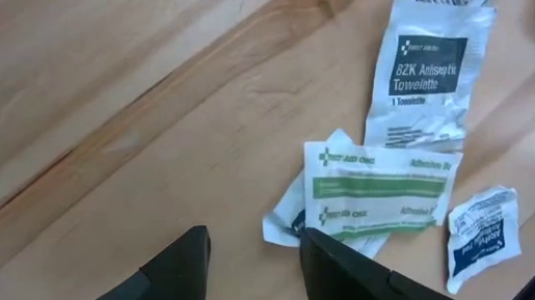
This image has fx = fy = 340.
Someone ordered these by distance from the lens, farthest first: the white sachet near x=483, y=244, then the green-striped strip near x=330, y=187. Is that correct or wrong?
correct
Split the photo with one vertical cut so the white sachet near x=483, y=244 and the green-and-white strip packet near x=376, y=188 land in different parts: is the green-and-white strip packet near x=376, y=188 in the left or right part?
left
A box must be placed so both the white sachet near x=483, y=244 and the green-striped strip are to its left in the image. Which one should it sit just beside, the white sachet near x=483, y=244 or the green-striped strip?
the white sachet
If the gripper pushed the green-and-white strip packet near x=376, y=188 sideways away from itself, which way would the green-and-white strip packet near x=376, y=188 slide, right or left, from the camera's view?
right
If a flash went off at the camera, which object would its light reach first, the green-striped strip or the white sachet near x=483, y=244?
the green-striped strip
